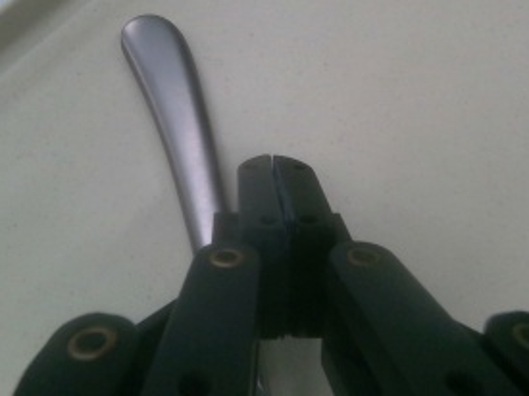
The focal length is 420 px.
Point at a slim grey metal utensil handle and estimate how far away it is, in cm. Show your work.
Location: (154, 47)
Opposite edges: (161, 135), (206, 119)
Size in pixels = sqrt((206 - 161)^2 + (135 - 119)^2) = 48 px
True size ≈ 1.4 cm
Depth = focal length * true size / size in pixels = 420 * 1.4 / 48 = 12.2 cm
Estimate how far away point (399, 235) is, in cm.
11.6
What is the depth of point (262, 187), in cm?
8.8
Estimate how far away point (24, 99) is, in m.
0.12
